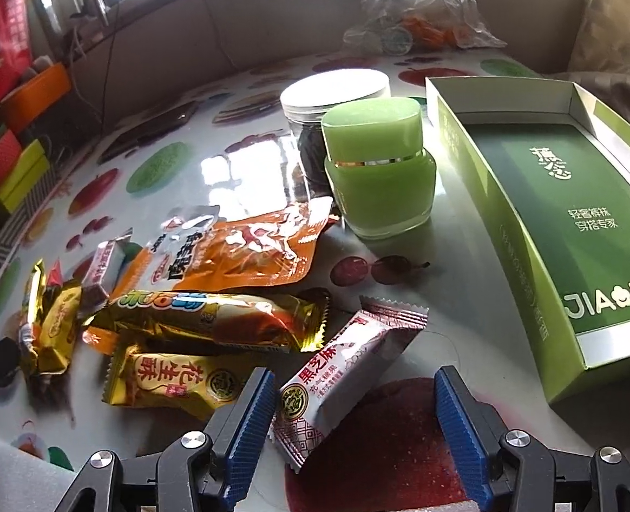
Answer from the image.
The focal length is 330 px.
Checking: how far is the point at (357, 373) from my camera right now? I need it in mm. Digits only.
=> 109
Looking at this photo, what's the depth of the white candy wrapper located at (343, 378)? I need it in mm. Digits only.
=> 108
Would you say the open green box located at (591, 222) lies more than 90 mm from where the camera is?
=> Yes
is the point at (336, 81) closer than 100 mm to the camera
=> No
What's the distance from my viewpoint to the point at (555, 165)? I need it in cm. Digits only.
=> 18.2
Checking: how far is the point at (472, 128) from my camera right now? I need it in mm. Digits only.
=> 230
